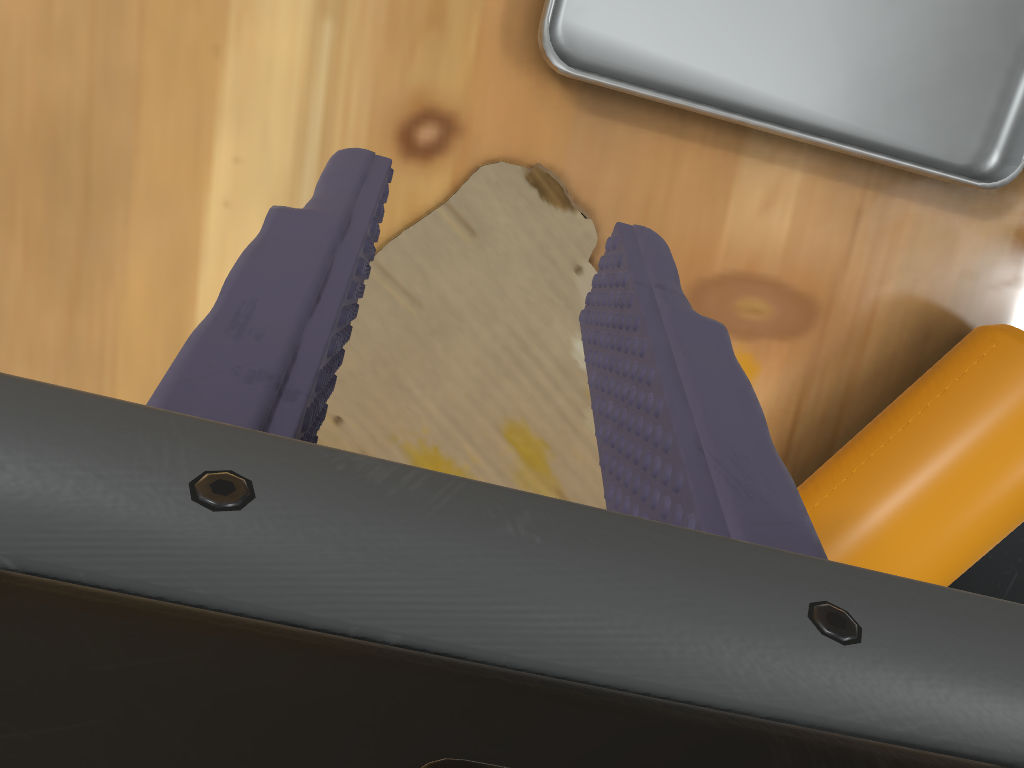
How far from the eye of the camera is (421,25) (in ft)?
1.123

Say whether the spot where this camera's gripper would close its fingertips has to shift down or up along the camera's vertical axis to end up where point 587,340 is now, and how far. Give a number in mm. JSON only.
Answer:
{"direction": "down", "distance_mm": 20}

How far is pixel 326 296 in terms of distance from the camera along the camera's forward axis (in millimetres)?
121

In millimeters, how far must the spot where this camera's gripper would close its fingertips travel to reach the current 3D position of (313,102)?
195

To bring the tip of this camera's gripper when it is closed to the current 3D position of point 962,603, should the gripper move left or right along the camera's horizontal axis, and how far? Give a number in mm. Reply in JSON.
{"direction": "right", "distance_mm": 45}

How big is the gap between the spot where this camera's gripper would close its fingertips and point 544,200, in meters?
0.185

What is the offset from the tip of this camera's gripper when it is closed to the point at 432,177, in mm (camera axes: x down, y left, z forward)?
(-53, 27, 175)

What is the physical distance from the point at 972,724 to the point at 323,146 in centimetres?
32.4

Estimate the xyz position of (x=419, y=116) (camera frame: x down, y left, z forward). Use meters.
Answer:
(-0.103, 0.036, 0.351)

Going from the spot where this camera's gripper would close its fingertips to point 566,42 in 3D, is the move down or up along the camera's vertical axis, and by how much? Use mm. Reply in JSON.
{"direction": "up", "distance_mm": 102}

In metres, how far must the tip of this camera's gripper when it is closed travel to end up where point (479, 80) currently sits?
0.188

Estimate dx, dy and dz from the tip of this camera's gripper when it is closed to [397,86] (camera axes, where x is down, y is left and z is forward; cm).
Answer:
(-8.6, 4.0, 16.4)

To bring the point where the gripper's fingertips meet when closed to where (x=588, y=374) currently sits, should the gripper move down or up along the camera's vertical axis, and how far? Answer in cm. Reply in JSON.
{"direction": "down", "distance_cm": 2.6}

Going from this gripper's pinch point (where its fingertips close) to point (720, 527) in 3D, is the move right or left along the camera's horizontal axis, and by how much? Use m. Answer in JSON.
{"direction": "right", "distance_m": 0.028}

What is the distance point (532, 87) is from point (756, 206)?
0.104 metres

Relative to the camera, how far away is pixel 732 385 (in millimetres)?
131

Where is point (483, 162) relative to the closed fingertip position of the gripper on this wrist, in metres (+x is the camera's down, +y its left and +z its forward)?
(-0.059, 0.007, 0.175)

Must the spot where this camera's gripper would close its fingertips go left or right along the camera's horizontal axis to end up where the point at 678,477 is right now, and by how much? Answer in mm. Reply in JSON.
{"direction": "right", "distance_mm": 25}

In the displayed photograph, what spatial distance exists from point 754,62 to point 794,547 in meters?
0.297

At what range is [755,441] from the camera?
4.73 inches
